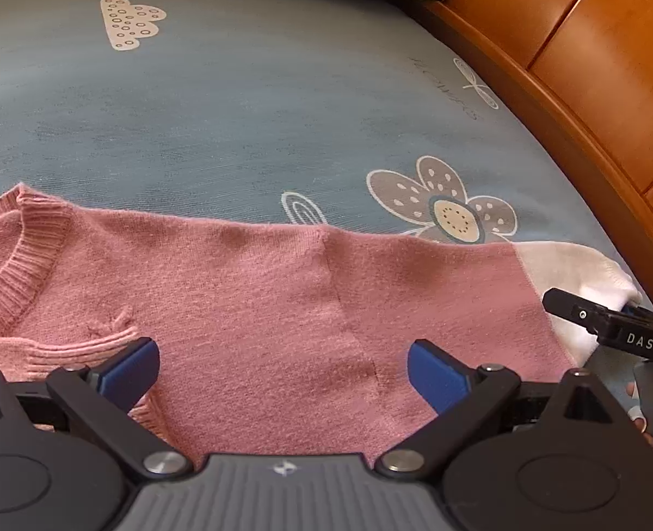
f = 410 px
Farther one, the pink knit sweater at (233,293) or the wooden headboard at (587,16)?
The wooden headboard is deeper.
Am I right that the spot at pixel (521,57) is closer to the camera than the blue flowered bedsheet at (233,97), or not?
no
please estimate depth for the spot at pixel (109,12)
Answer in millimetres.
It's roughly 311 millimetres from the lens.
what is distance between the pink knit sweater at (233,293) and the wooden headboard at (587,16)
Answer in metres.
0.616 metres or so.
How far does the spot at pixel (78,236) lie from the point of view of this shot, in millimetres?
Somewhere near 173 millimetres.
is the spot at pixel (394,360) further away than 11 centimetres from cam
yes
